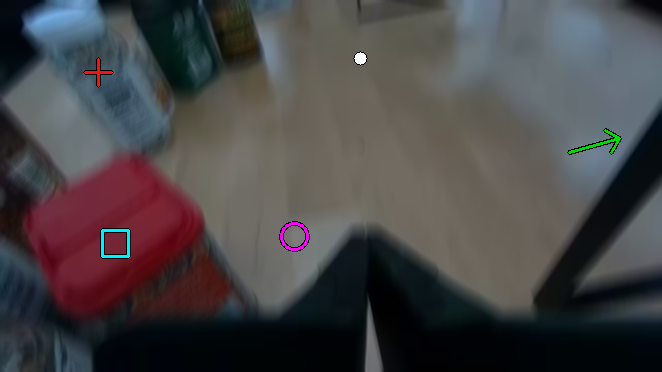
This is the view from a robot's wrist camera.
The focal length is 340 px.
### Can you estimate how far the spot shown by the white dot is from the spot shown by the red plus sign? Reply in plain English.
I get 23.3 centimeters.

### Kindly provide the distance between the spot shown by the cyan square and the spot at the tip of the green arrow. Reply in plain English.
The distance is about 30.3 centimeters.

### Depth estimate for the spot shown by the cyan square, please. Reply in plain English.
11.0 centimeters.

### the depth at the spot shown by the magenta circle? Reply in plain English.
Estimated at 20.7 centimeters.

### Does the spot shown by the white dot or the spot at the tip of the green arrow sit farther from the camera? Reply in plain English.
It would be the spot shown by the white dot.

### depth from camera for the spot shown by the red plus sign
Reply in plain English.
It's about 22.7 centimeters away.

